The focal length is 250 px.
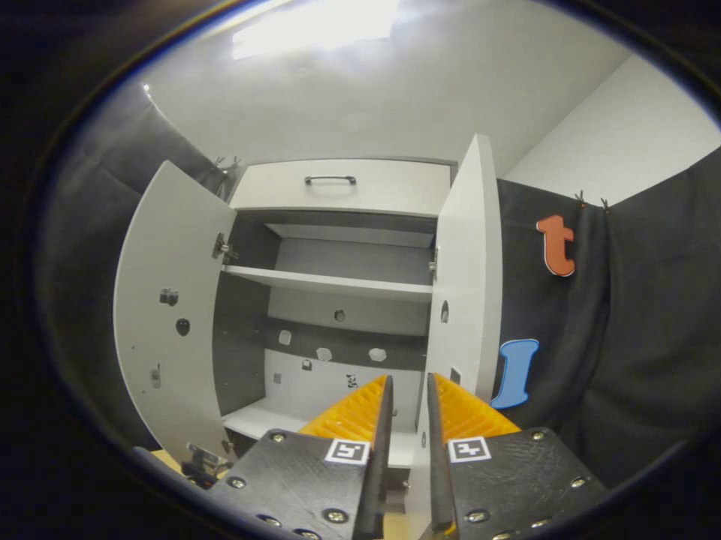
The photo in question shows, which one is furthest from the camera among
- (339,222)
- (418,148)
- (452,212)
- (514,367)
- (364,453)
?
(418,148)

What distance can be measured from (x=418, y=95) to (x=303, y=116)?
2.893ft

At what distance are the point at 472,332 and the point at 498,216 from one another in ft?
0.35

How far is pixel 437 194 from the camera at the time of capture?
0.44m

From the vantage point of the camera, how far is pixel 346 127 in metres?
1.64

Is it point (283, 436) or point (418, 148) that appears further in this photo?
point (418, 148)

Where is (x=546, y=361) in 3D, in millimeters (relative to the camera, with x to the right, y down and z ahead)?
(594, 351, 565)

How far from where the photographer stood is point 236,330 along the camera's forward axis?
0.55 metres

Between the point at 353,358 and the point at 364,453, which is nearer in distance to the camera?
the point at 364,453

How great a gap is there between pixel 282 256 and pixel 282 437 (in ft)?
2.37

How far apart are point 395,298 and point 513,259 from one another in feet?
1.38

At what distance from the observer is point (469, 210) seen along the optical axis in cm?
20.8

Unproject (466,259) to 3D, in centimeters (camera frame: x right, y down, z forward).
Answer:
(9.7, -1.1, 20.6)

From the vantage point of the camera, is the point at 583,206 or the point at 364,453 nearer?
the point at 364,453

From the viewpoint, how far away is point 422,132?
5.332 feet

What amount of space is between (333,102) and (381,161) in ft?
4.75

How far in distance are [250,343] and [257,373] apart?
12.3 cm

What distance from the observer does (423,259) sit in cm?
67.1

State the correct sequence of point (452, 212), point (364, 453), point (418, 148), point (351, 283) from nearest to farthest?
1. point (364, 453)
2. point (452, 212)
3. point (351, 283)
4. point (418, 148)

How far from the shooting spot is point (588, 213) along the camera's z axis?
0.62 meters

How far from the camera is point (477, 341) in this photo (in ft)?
0.49

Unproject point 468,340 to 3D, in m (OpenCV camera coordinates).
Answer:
(0.083, 0.065, 0.170)

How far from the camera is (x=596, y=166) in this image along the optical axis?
2.505 ft
